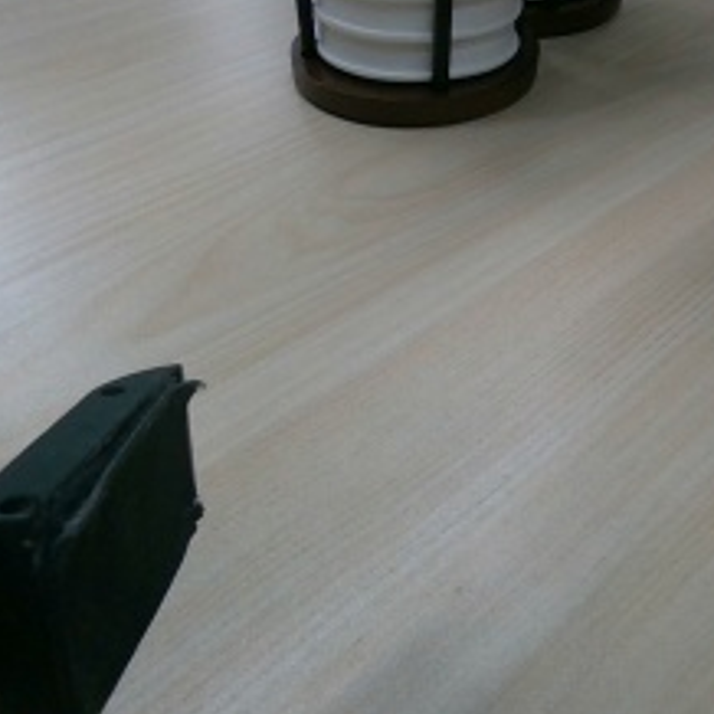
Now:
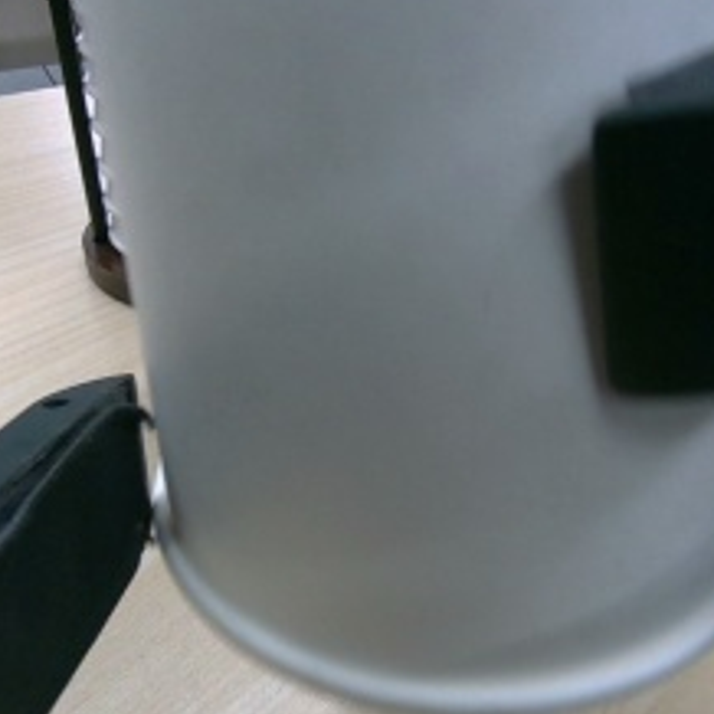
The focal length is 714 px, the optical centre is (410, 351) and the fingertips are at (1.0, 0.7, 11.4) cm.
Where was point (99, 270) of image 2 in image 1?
[309, 82]
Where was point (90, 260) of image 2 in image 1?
[297, 75]
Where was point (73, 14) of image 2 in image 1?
out of view
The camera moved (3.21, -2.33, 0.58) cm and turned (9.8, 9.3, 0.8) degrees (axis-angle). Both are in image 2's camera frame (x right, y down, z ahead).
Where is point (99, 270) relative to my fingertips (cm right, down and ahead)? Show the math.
Match in image 1: (309, 82)
Lens distortion: small
Corrected for the turn = (309, 82) rotated by (-9.8, -9.3, -0.8) degrees = (192, 210)
Disparity in x = 192 - 99 = 93 px
Pixels from centre = 192 - 410 = -218 px
Depth = (focal length * move right - pixels from centre * move ahead) / disparity = (714 * 3.21 - (-218) * 0.58) / 93 = (2291.94 - (-126.44)) / 93 = 2418.38 / 93 = 26.0 cm
Right of the camera = (x - centre x) * depth / focal length = (99 - 410) * 26.0 / 714 = -11.3 cm
Down from the camera = (y - centre y) * depth / focal length = (270 - 351) * 26.0 / 714 = -2.9 cm
From the fingertips = (right, down, depth) - fingertips = (-11.3, -2.9, 26.0) - (1.0, 0.7, 11.4) = (-12.3, -3.6, 14.6) cm
Between the fingers? no
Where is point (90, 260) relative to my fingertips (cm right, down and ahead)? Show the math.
Match in image 1: (297, 75)
Lens distortion: small
Corrected for the turn = (297, 75) rotated by (-9.8, -9.3, -0.8) degrees = (180, 203)
Disparity in x = 180 - 90 = 90 px
Pixels from centre = 180 - 410 = -230 px
Depth = (focal length * move right - pixels from centre * move ahead) / disparity = (714 * 3.21 - (-230) * 0.58) / 90 = (2291.94 - (-133.4)) / 90 = 2425.34 / 90 = 26.9 cm
Right of the camera ~ -12.2 cm
Down from the camera ~ -3.5 cm
From the fingertips = (right, down, depth) - fingertips = (-12.2, -3.5, 26.9) - (1.0, 0.7, 11.4) = (-13.2, -4.2, 15.5) cm
Between the fingers? no
